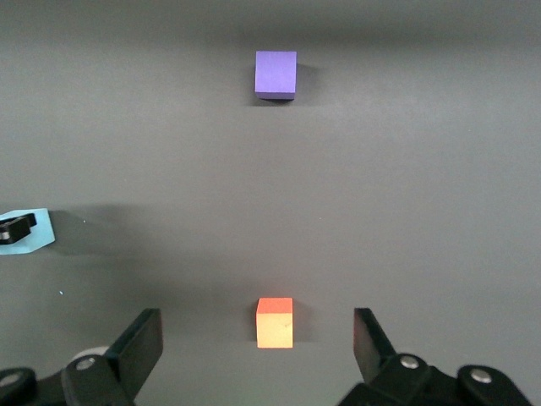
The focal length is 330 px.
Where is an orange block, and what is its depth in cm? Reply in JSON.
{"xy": [275, 321], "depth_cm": 55.0}
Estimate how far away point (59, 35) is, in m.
0.557
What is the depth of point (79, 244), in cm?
60.6
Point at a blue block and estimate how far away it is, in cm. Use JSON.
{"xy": [32, 236], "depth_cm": 54.7}
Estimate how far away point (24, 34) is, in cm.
55.9
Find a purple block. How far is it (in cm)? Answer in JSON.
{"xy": [277, 74], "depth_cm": 49.5}
